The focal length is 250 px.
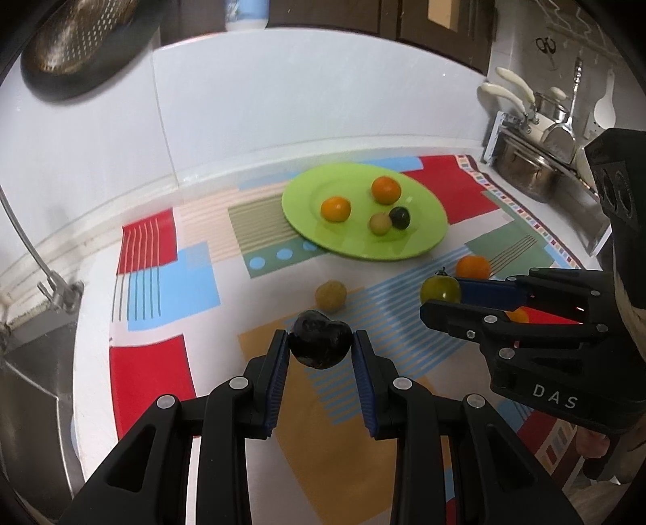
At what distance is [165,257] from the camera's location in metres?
0.260

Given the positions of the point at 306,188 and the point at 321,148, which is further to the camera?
the point at 321,148

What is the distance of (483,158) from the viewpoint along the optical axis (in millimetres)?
522

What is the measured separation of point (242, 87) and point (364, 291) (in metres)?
0.296

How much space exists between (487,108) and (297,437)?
0.749m

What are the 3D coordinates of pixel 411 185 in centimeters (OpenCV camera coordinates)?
(14.1, -13.6, 34.8)

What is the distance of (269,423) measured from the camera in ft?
0.220

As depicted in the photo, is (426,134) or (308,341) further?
(426,134)

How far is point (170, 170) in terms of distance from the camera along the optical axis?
0.279 meters

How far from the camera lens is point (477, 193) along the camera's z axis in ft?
1.301

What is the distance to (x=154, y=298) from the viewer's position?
22.1cm

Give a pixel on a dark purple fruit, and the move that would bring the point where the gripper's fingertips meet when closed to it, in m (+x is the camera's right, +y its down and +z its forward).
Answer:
(320, 343), offset (0.000, -0.003, -0.022)

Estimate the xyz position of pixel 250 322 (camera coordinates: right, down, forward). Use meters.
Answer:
(-0.062, 0.043, 0.212)

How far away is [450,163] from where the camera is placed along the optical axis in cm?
45.2

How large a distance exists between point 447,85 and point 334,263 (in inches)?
17.83

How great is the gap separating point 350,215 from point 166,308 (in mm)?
242

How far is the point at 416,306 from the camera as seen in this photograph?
22.7 centimetres

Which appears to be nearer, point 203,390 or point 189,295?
point 203,390
